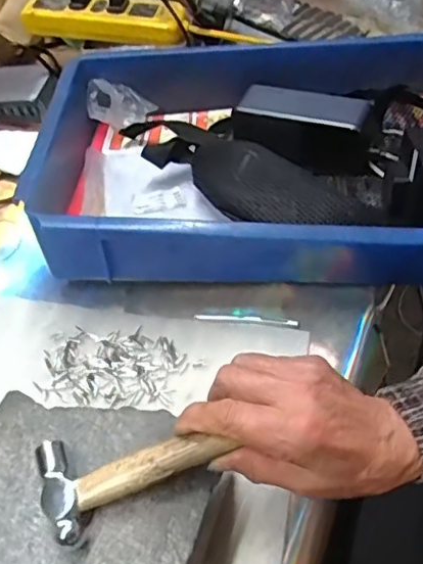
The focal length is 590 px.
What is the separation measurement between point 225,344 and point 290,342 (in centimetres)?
5.2

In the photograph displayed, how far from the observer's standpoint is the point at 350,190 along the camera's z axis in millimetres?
571

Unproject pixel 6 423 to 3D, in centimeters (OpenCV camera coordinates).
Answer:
(-13.2, 9.2, 38.2)

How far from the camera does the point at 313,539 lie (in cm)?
36.8

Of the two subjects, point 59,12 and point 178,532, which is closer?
point 178,532

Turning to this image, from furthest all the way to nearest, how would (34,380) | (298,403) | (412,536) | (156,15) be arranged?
(156,15), (412,536), (34,380), (298,403)

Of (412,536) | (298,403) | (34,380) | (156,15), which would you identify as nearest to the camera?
(298,403)

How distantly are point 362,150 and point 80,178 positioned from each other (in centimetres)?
27.3

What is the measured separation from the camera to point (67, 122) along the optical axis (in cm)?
58.9

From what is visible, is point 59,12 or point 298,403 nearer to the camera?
point 298,403

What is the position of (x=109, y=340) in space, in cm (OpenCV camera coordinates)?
(-8.3, 4.8, 48.3)

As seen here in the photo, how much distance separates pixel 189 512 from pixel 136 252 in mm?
206

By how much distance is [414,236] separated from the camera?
1.419 ft

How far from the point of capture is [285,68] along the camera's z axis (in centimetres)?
63.1

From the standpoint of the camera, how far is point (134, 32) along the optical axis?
650 mm

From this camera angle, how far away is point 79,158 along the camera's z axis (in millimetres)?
592

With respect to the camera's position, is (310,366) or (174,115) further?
(174,115)

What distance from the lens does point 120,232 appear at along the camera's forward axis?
0.437 m

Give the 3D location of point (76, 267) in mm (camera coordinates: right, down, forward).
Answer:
(-109, -11, 482)

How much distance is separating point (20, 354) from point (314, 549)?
0.272 m

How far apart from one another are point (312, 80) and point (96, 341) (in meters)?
0.367

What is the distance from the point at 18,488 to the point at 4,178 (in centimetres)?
36.6

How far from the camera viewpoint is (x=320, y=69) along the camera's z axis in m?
0.627
